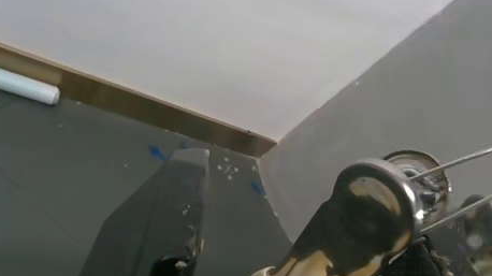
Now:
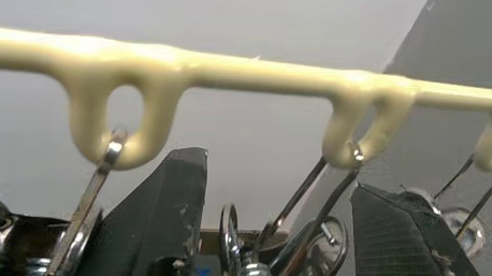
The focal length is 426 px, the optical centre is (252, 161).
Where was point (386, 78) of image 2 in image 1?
moved
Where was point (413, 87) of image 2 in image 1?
moved
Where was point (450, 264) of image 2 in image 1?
on the gripper
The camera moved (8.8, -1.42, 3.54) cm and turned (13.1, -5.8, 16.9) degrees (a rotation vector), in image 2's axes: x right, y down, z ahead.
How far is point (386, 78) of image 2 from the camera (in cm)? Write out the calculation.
Same point in image 1: it moved, so can't triangulate
Depth ≈ 9.6 cm
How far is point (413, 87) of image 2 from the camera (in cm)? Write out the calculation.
Same point in image 1: it moved, so can't triangulate
Depth ≈ 9.9 cm
